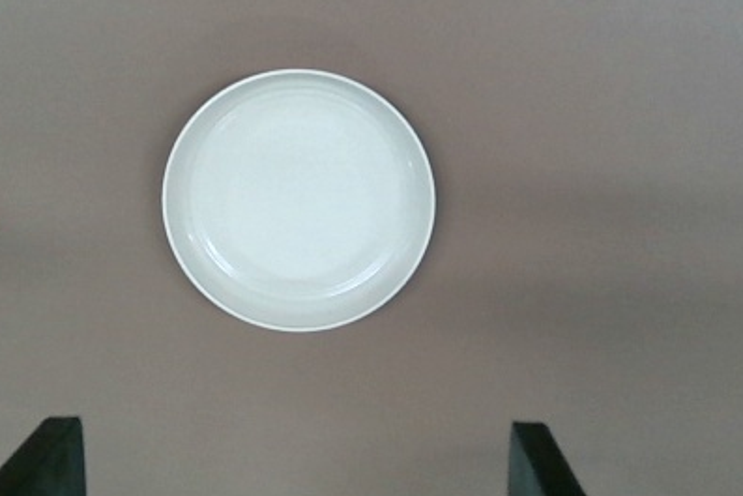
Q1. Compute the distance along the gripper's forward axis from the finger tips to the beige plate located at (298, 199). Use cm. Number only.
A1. 38.6

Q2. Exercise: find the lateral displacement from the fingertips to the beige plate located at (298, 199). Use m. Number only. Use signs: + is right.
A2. -0.025

